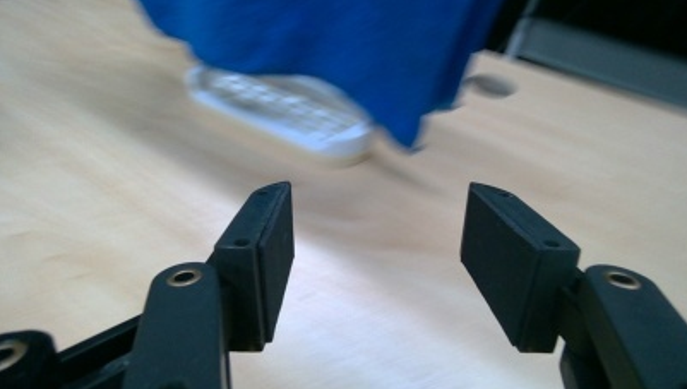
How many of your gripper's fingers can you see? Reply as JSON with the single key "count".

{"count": 2}

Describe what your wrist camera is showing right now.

My open black gripper is over a pale wooden surface. Beyond it, a blue cloth hangs over part of a whitish object with rounded ends and a patterned top. The far part of the view is a little blurry, and there is something dark in the upper right corner.

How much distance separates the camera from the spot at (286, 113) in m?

0.301 meters.

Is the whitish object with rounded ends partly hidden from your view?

Yes, by the blue cloth.

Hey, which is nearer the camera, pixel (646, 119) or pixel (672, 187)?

Pixel (672, 187).

